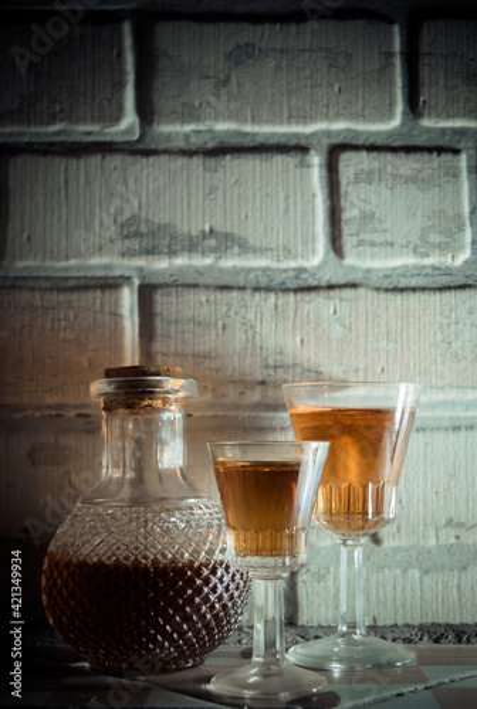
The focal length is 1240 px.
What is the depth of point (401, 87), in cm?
70.8
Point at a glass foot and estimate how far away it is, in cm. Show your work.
Pixel: (349, 652)
Edge pixels: (288, 652), (413, 652)
Apparent span = 413 − 288 = 125 px
True span ≈ 6.2 cm
Depth = focal length × true span / apparent span = 1240 × 6.2 / 125 = 61.5 cm
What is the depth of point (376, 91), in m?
0.708
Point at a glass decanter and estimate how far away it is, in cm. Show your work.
Pixel: (144, 542)
Edge pixels: (138, 675), (144, 369)
Apparent span = √((144 − 138)² + (675 − 369)²) = 306 px
True span ≈ 14.8 cm
Depth = focal length × true span / apparent span = 1240 × 14.8 / 306 = 60.0 cm
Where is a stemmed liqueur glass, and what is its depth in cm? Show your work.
Pixel: (355, 498)
Edge pixels: (352, 668), (355, 384)
Apparent span = √((355 − 352)² + (668 − 384)²) = 284 px
True span ≈ 14.5 cm
Depth = focal length × true span / apparent span = 1240 × 14.5 / 284 = 63.3 cm
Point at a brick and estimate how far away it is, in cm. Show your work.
Pixel: (276, 75)
Edge pixels: (154, 75), (398, 73)
Apparent span = √((398 − 154)² + (75 − 73)²) = 244 px
True span ≈ 14.0 cm
Depth = focal length × true span / apparent span = 1240 × 14.0 / 244 = 71.1 cm
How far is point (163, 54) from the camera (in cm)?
70.7
